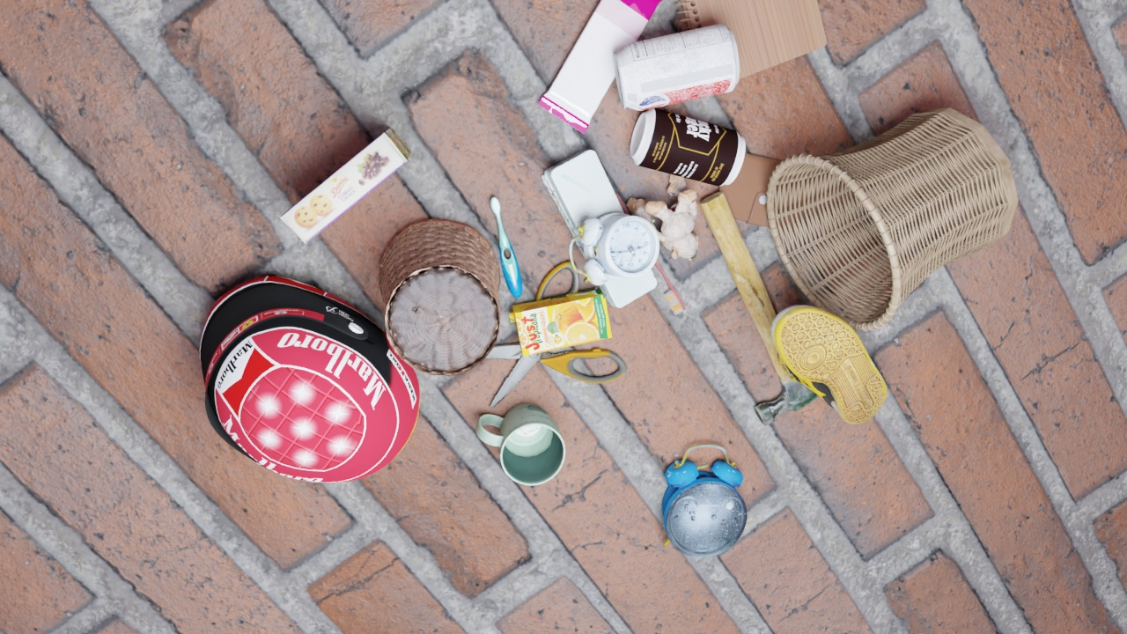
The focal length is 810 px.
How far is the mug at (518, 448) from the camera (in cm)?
104.8
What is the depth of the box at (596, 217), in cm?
102.0
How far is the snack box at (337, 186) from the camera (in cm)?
91.7
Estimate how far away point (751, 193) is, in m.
1.048
